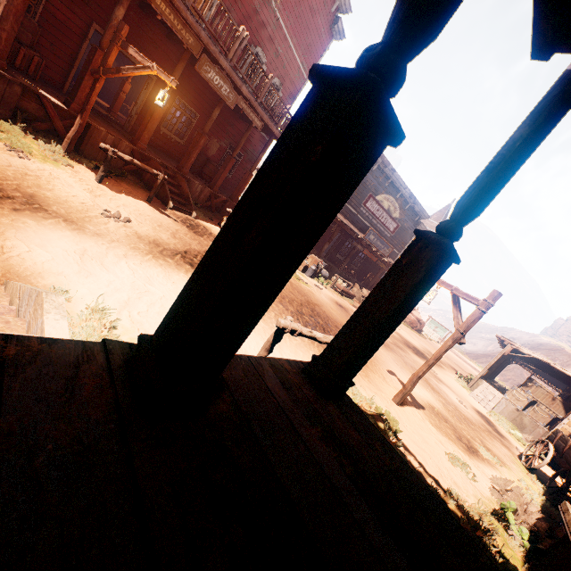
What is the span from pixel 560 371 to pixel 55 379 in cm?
2101

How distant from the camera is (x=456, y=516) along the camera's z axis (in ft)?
13.9

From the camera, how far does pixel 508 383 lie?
1976 inches

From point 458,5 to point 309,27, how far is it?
18.3 m

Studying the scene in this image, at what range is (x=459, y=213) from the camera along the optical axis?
90.8 inches

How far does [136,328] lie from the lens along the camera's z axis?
10.9 feet

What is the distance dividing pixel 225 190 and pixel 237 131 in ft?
11.2

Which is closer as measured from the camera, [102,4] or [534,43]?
[534,43]

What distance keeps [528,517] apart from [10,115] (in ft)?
44.5

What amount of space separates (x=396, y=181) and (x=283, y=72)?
10.7 m

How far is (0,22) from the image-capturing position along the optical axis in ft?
18.8

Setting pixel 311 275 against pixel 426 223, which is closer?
pixel 311 275

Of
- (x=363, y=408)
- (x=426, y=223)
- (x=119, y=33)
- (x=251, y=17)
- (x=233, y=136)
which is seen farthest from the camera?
(x=426, y=223)

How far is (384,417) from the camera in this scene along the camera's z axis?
566 centimetres

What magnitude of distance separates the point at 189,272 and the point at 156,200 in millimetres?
4805

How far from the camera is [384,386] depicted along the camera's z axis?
734 centimetres

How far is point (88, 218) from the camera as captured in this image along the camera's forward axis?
16.7ft

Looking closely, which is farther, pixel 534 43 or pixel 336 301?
pixel 336 301

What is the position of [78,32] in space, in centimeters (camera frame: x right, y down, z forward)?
(-625, -766, 864)

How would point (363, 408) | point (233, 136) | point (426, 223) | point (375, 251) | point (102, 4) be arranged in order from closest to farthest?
point (363, 408), point (102, 4), point (233, 136), point (375, 251), point (426, 223)

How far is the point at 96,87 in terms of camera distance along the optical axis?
6.81 metres

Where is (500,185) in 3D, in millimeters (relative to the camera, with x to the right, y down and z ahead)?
(1663, -778, 2213)

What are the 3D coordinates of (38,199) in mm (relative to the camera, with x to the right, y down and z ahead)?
(-3915, -1366, 4531)
